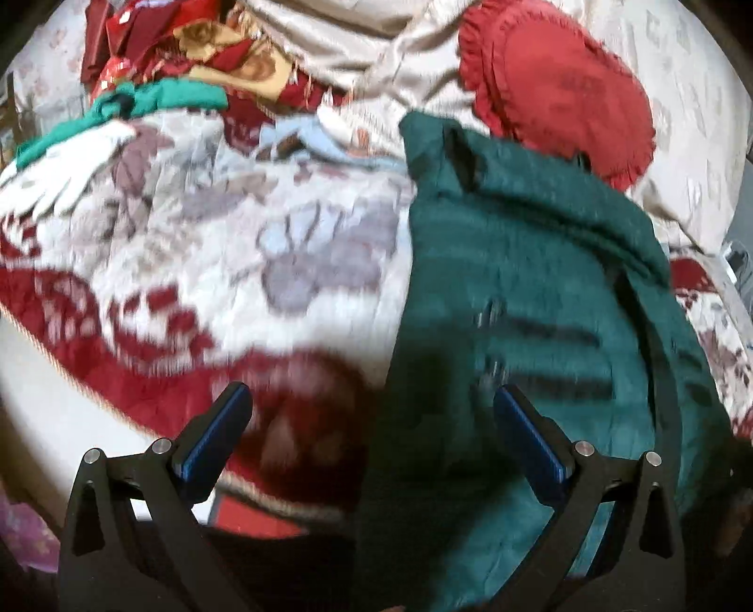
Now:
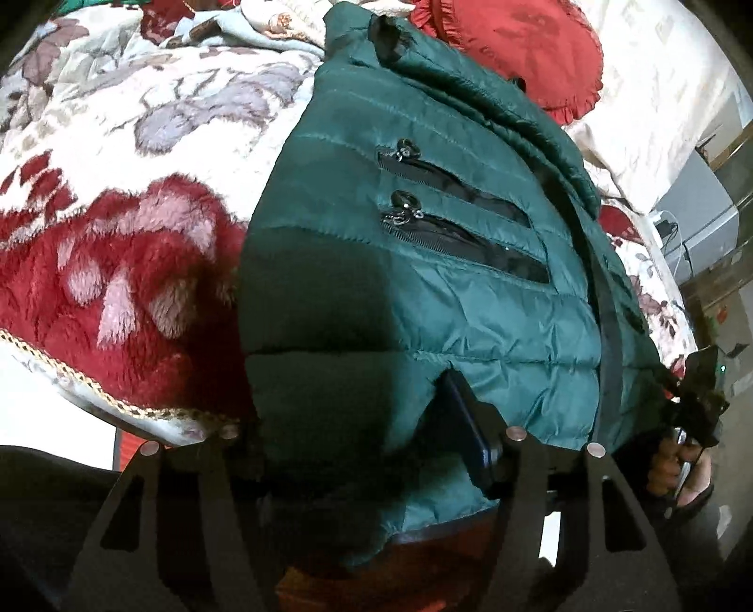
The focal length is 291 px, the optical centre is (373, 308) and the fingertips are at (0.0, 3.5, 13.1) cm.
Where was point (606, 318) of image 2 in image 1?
[666, 409]
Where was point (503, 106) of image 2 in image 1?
[574, 213]
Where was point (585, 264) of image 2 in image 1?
[647, 365]
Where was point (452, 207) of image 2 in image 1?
[532, 355]
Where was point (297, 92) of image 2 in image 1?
[397, 233]
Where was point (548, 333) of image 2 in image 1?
[605, 445]
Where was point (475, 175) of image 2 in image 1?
[552, 309]
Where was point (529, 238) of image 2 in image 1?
[596, 360]
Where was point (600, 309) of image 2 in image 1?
[657, 406]
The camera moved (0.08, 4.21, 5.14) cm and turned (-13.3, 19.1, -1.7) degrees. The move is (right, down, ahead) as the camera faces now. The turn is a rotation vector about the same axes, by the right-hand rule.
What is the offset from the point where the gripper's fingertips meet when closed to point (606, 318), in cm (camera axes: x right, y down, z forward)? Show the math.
Same point in image 1: (666, 409)
Lens distortion: too large to triangulate
Estimated depth ≈ 16.3 cm
Right of the camera ≈ 17.3 cm
Down from the camera ≈ 0.8 cm
Offset = (right, down, depth) - fingertips = (17.3, 0.8, 16.3) - (0.0, 3.5, 13.1) = (17.3, -2.7, 3.2) cm
Between the fingers? no
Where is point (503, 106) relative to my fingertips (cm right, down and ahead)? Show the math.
Same point in image 1: (574, 213)
Lens distortion: too large to triangulate
Estimated depth ≈ 20.6 cm
Right of the camera ≈ 12.4 cm
Down from the camera ≈ -19.2 cm
Offset = (right, down, depth) - fingertips = (12.4, -19.2, 20.6) - (0.0, 3.5, 13.1) = (12.4, -22.7, 7.5) cm
Between the fingers? no
